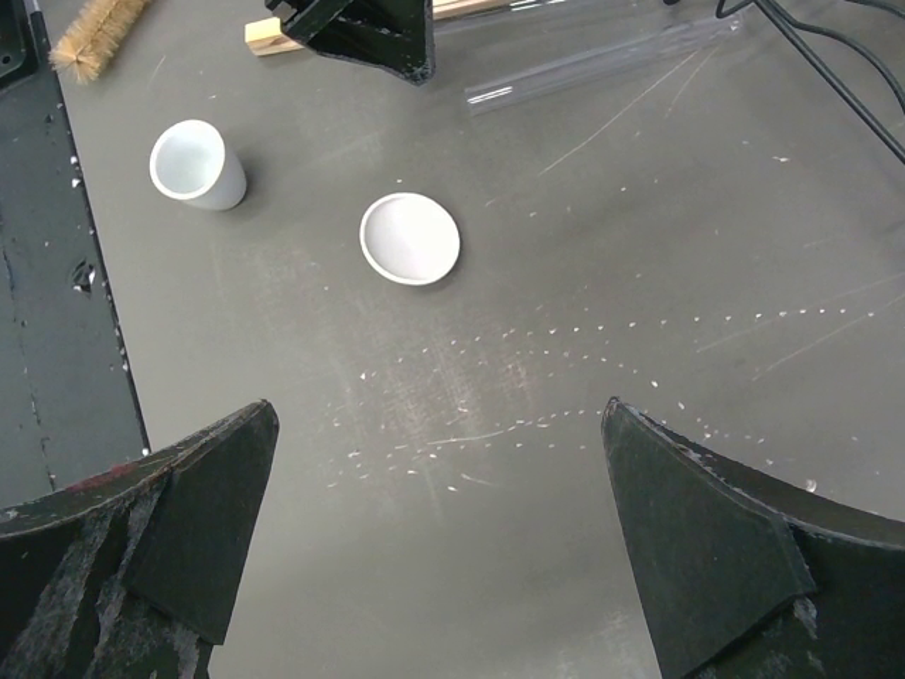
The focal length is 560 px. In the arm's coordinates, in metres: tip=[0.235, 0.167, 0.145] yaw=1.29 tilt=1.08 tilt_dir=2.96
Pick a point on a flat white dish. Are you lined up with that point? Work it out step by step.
Flat white dish: pixel (410, 236)
Where the gripper would land if lowered straight down: (488, 436)
Error right in the picture ≈ -0.040 m
Error up in the picture ≈ 0.104 m
Picture right, in the arm's axes = (cos(yaw), sin(yaw)) = (cos(1.29), sin(1.29)) = (0.277, 0.961)
Picture up, in the arm's axes = (-sin(yaw), cos(yaw)) = (-0.961, 0.277)
Move = error right × picture right + error up × picture up = -0.040 × (0.277, 0.961) + 0.104 × (-0.961, 0.277) = (-0.111, -0.010) m
Goal = tip + move = (0.235, 0.167) + (-0.111, -0.010) = (0.124, 0.157) m
Length of the move = √((-0.111)² + (-0.010)²) = 0.111 m
Lined up (within 0.02 m)? 0.111 ≥ 0.02, so no
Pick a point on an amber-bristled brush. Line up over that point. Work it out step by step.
Amber-bristled brush: pixel (99, 36)
Where the gripper would land if lowered straight down: (488, 436)
Error right in the picture ≈ -0.250 m
Error up in the picture ≈ 0.253 m
Picture right, in the arm's axes = (cos(yaw), sin(yaw)) = (cos(1.29), sin(1.29)) = (0.277, 0.961)
Picture up, in the arm's axes = (-sin(yaw), cos(yaw)) = (-0.961, 0.277)
Move = error right × picture right + error up × picture up = -0.250 × (0.277, 0.961) + 0.253 × (-0.961, 0.277) = (-0.312, -0.170) m
Goal = tip + move = (0.235, 0.167) + (-0.312, -0.170) = (-0.077, -0.003) m
Length of the move = √((-0.312)² + (-0.170)²) = 0.355 m
Already lined up (within 0.02 m)? 0.355 ≥ 0.02, so no
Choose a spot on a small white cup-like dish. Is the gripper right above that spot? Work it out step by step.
Small white cup-like dish: pixel (198, 163)
Where the gripper would land if lowered straight down: (488, 436)
Error right in the picture ≈ -0.159 m
Error up in the picture ≈ 0.149 m
Picture right, in the arm's axes = (cos(yaw), sin(yaw)) = (cos(1.29), sin(1.29)) = (0.277, 0.961)
Picture up, in the arm's axes = (-sin(yaw), cos(yaw)) = (-0.961, 0.277)
Move = error right × picture right + error up × picture up = -0.159 × (0.277, 0.961) + 0.149 × (-0.961, 0.277) = (-0.187, -0.112) m
Goal = tip + move = (0.235, 0.167) + (-0.187, -0.112) = (0.048, 0.055) m
Length of the move = √((-0.187)² + (-0.112)²) = 0.218 m
Lined up (within 0.02 m)? 0.218 ≥ 0.02, so no
